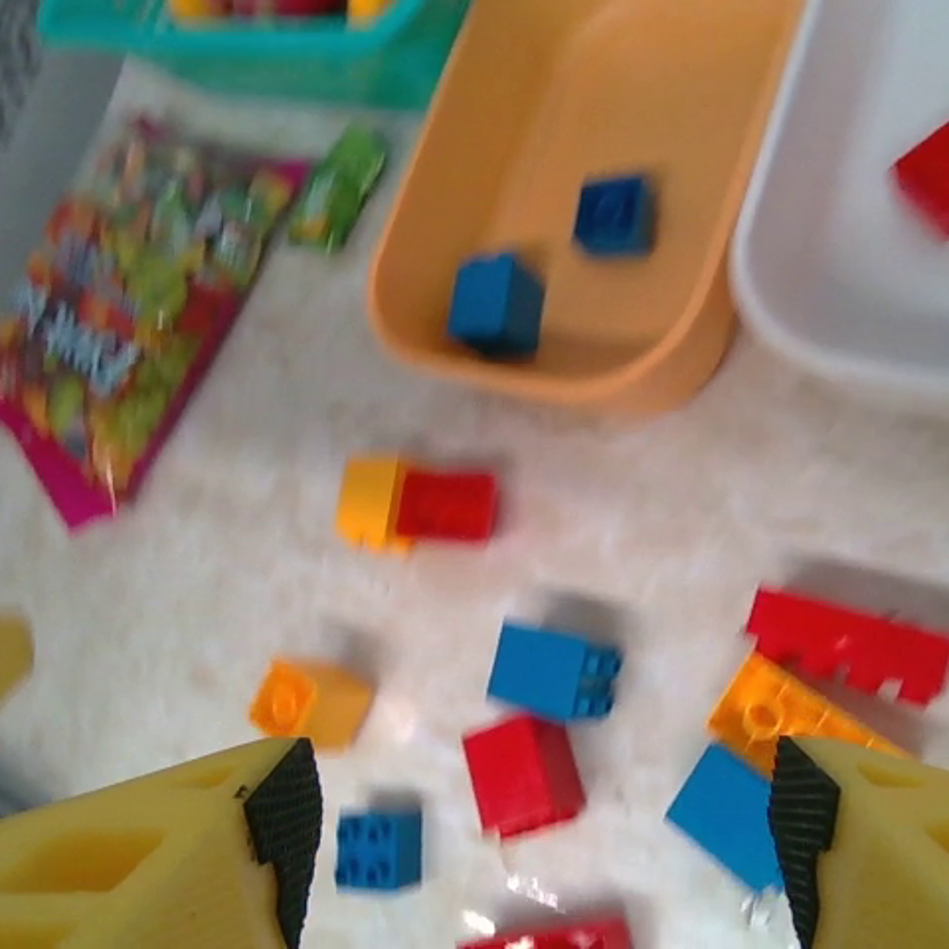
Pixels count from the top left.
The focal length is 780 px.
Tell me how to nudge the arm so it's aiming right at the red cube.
Lining the jaws up with the red cube requires a translation of 0.6 centimetres left and 15.5 centimetres down.
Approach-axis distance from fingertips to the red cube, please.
The forward distance from the fingertips along the gripper's axis to the red cube is 14.6 centimetres.
